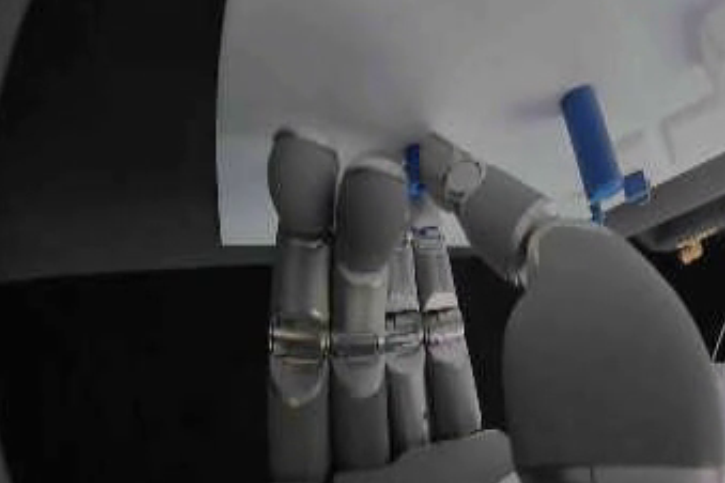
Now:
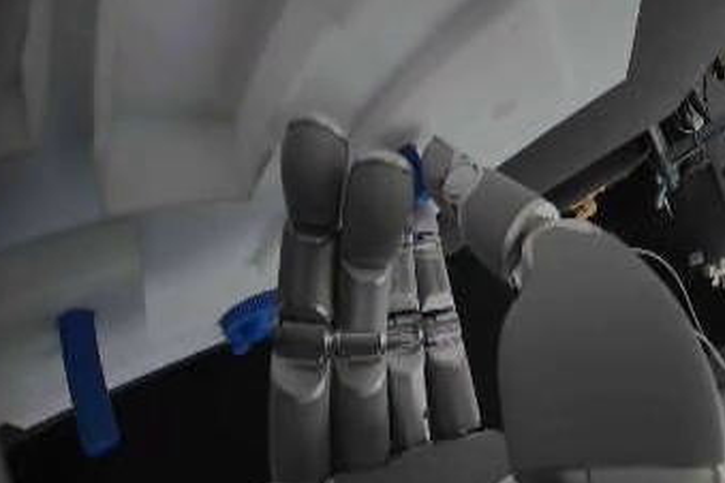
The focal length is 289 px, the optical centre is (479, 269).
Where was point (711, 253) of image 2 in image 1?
out of view
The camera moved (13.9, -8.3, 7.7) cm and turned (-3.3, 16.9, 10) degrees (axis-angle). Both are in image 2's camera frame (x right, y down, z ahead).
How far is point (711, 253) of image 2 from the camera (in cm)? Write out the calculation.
In image 1: out of view, so can't triangulate
Depth by eye ≈ 100.5 cm
